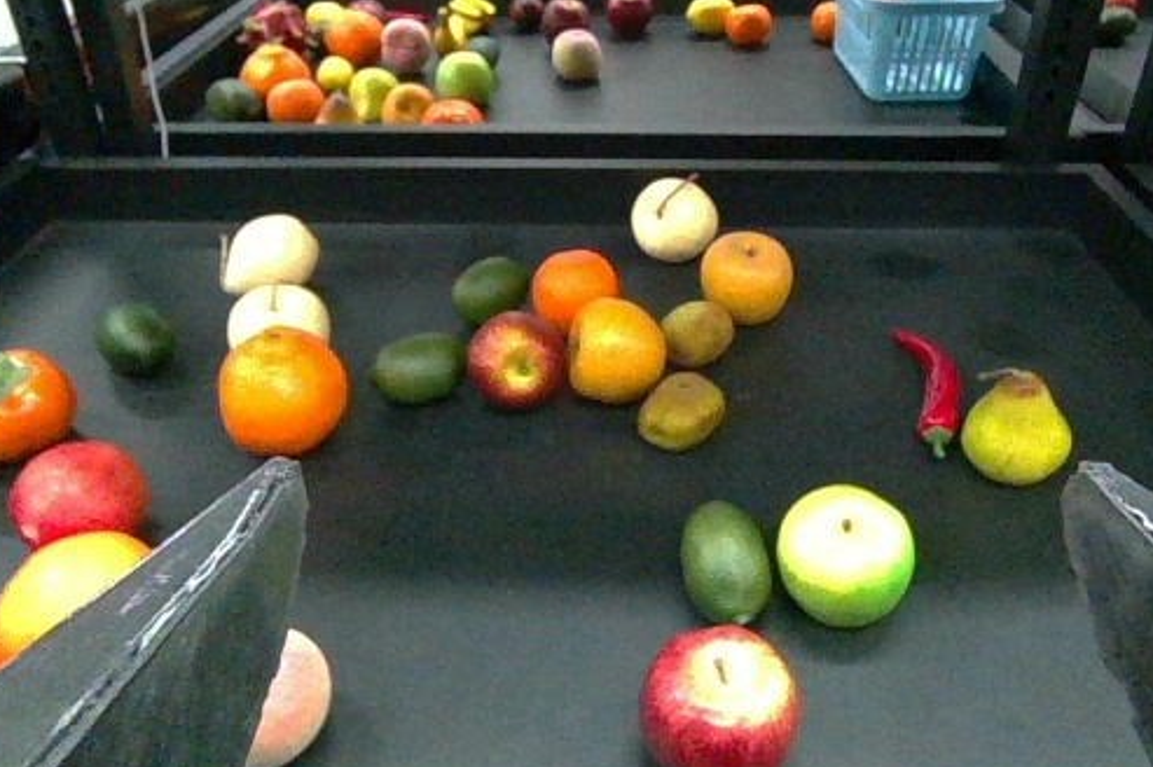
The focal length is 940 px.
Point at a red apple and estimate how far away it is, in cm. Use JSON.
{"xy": [719, 709], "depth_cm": 47.2}
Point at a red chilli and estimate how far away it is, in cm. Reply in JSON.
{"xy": [931, 389], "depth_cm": 76.7}
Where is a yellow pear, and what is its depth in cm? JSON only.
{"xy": [1016, 429], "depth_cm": 68.0}
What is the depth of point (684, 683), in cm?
48.4
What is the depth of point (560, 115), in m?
1.388
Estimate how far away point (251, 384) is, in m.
0.688
